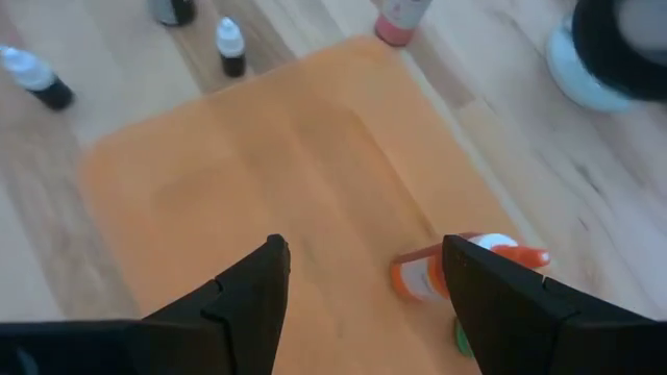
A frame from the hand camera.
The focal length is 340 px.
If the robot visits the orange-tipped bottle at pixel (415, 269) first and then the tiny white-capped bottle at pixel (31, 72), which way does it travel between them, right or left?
Left
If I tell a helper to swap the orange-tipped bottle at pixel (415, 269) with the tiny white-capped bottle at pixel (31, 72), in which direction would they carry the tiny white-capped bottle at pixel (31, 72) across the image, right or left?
Right
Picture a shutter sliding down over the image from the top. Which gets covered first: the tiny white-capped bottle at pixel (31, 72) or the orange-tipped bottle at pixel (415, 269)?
The tiny white-capped bottle
